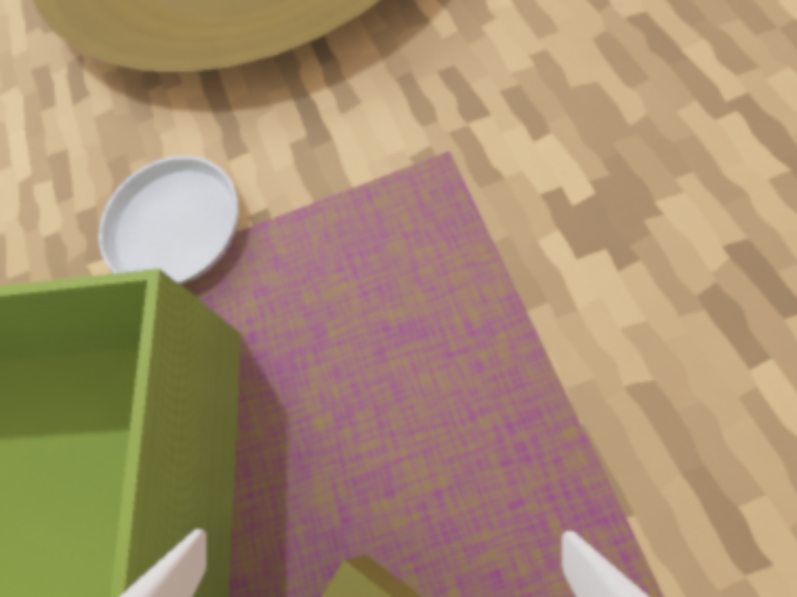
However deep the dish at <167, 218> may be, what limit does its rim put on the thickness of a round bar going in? 62 mm
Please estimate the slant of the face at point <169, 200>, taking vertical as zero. 90 deg
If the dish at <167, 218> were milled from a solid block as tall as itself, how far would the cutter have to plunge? 7 mm
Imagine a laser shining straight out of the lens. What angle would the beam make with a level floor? 69 deg
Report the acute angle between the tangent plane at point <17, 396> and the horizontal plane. 0 deg
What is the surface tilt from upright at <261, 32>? 68 deg
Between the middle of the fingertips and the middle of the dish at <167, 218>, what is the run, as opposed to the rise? 164 mm
